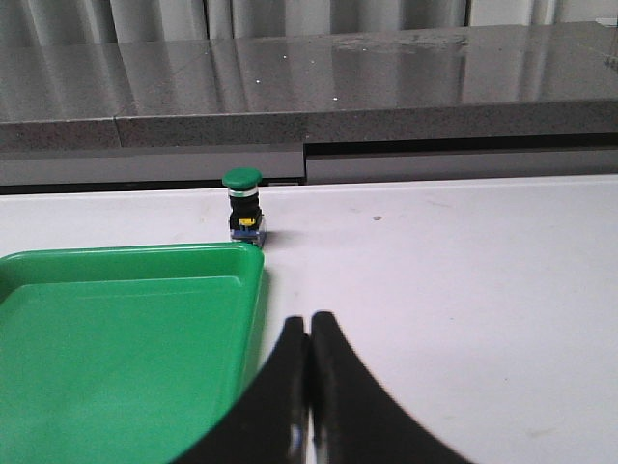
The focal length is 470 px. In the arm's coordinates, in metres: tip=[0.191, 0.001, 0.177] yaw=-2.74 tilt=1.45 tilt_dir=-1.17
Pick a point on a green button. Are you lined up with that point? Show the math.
Green button: pixel (241, 178)
Spot straight below the gripper: below the picture
Error right in the picture ≈ -0.070 m
Error up in the picture ≈ 0.329 m
Picture right, in the arm's axes = (cos(yaw), sin(yaw)) = (cos(-2.74), sin(-2.74)) = (-0.920, -0.391)
Picture up, in the arm's axes = (-sin(yaw), cos(yaw)) = (0.391, -0.920)
Move = error right × picture right + error up × picture up = -0.070 × (-0.920, -0.391) + 0.329 × (0.391, -0.920) = (0.193, -0.275) m
New position = tip + move = (0.191, 0.001) + (0.193, -0.275) = (0.384, -0.274) m
Distance to move = √(0.193² + (-0.275)²) = 0.336 m
Lined up (within 0.02 m)? 0.336 ≥ 0.02, so no
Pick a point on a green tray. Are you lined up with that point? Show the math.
Green tray: pixel (127, 343)
Spot straight below the gripper: below the picture
Error right in the picture ≈ -0.152 m
Error up in the picture ≈ 0.197 m
Picture right, in the arm's axes = (cos(yaw), sin(yaw)) = (cos(-2.74), sin(-2.74)) = (-0.920, -0.391)
Picture up, in the arm's axes = (-sin(yaw), cos(yaw)) = (0.391, -0.920)
Move = error right × picture right + error up × picture up = -0.152 × (-0.920, -0.391) + 0.197 × (0.391, -0.920) = (0.217, -0.122) m
New position = tip + move = (0.191, 0.001) + (0.217, -0.122) = (0.408, -0.121) m
Distance to move = √(0.217² + (-0.122)²) = 0.249 m
Lined up (within 0.02 m)? 0.249 ≥ 0.02, so no
